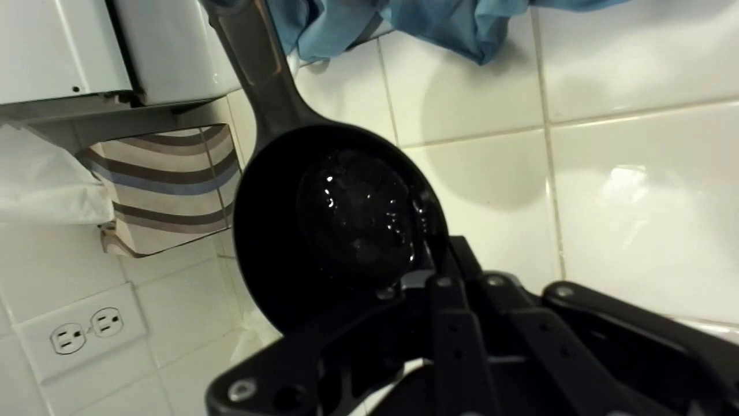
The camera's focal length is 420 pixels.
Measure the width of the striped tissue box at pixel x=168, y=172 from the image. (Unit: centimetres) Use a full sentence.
The striped tissue box at pixel x=168, y=172 measures 12.8 cm across.
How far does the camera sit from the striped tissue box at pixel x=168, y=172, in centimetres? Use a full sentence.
In camera coordinates, the striped tissue box at pixel x=168, y=172 has a depth of 41.4 cm.
